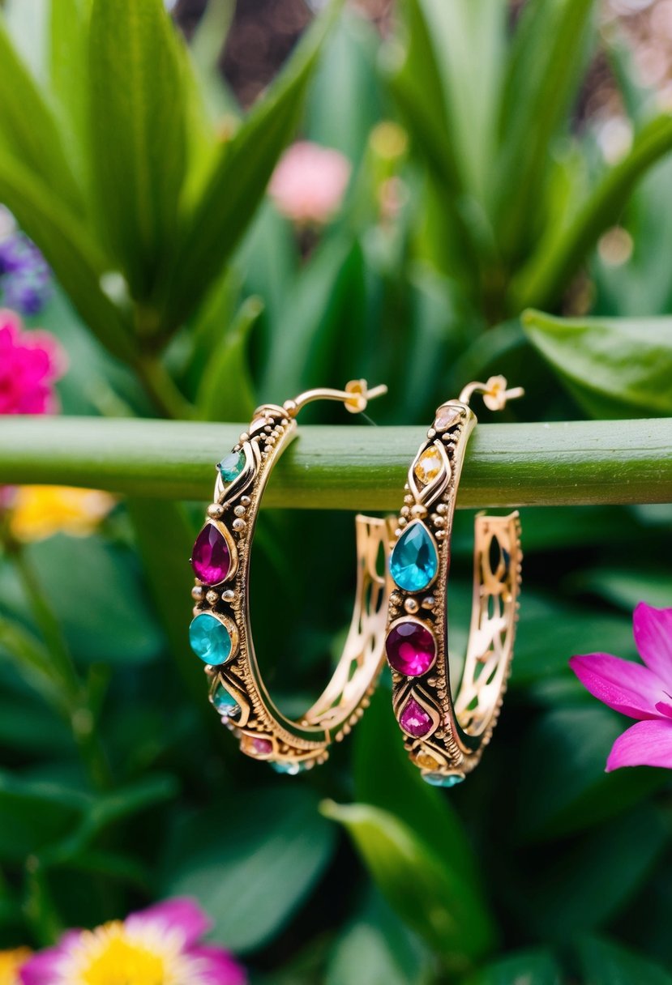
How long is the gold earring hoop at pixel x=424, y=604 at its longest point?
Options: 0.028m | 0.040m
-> 0.040m
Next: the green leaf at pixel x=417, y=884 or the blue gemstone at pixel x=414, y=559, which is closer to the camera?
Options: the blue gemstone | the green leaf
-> the blue gemstone
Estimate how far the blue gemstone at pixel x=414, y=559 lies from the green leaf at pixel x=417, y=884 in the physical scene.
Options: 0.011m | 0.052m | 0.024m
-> 0.052m
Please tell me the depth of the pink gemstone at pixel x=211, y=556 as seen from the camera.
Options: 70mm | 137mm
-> 137mm
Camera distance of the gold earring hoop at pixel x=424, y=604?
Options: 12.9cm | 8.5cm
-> 12.9cm
